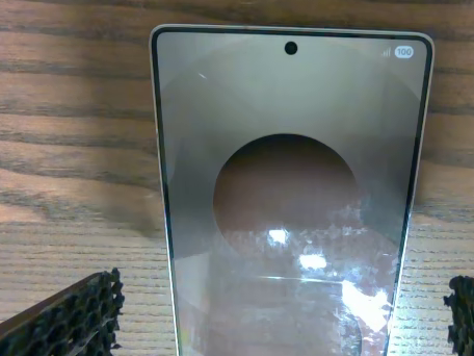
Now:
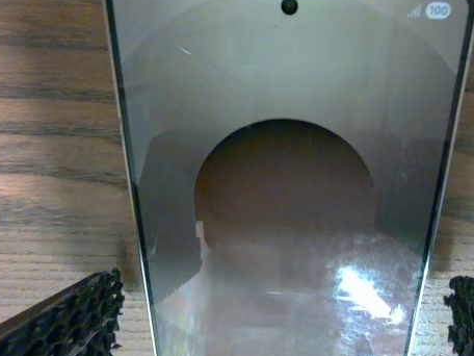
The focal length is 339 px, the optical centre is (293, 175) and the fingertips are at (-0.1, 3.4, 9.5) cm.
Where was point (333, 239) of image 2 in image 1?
[325, 232]
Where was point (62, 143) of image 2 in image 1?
[106, 153]
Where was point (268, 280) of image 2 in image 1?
[271, 266]
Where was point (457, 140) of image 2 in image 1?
[425, 151]
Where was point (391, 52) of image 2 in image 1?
[370, 83]
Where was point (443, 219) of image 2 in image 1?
[417, 216]
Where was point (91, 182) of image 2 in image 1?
[128, 185]
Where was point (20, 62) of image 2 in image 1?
[78, 89]
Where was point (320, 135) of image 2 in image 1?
[315, 147]
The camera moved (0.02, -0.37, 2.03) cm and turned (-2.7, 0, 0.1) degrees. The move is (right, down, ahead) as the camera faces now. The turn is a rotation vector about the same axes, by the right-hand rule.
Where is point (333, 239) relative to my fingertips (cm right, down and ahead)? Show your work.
In image 1: (325, 232)
Lens distortion: small
Corrected for the turn = (325, 232) rotated by (2.7, 0, -0.1) degrees = (325, 216)
Shift in y = 216 - 239 = -23 px
Pixels from centre = 216 - 175 = 41 px
Depth = (focal length · move down - pixels from centre · move ahead) / shift = (339 · (-0.37) - 41 · 2.03) / (-23) = (-125.43 - 83.23) / (-23) = -208.66 / (-23) = 9.1 cm
Right of the camera = (x - centre x) · depth / focal length = (333 - 293) · 9.1 / 339 = 1.1 cm
Down from the camera = (y - centre y) · depth / focal length = (239 - 175) · 9.1 / 339 = 1.7 cm
Offset = (right, down, depth) - fingertips = (1.1, 1.7, 9.1) - (-0.1, 3.4, 9.5) = (1.2, -1.7, -0.4) cm
Would closing now pinch that exact spot? maybe
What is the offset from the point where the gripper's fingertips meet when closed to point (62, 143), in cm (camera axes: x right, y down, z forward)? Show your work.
In image 1: (106, 153)
Lens distortion: small
Corrected for the turn = (106, 153) rotated by (2.7, 0, -0.1) degrees = (105, 137)
Shift in x = 105 - 62 = 43 px
Pixels from centre = 105 - 293 = -188 px
Depth = (focal length · move right - pixels from centre · move ahead) / shift = (339 · 0.02 - (-188) · 2.03) / 43 = (6.78 - (-381.64)) / 43 = 388.42 / 43 = 9.0 cm
Right of the camera = (x - centre x) · depth / focal length = (62 - 293) · 9.0 / 339 = -6.1 cm
Down from the camera = (y - centre y) · depth / focal length = (143 - 175) · 9.0 / 339 = -0.8 cm
Offset = (right, down, depth) - fingertips = (-6.1, -0.8, 9.0) - (-0.1, 3.4, 9.5) = (-6.0, -4.2, -0.5) cm
Would closing now pinch that exact spot? no
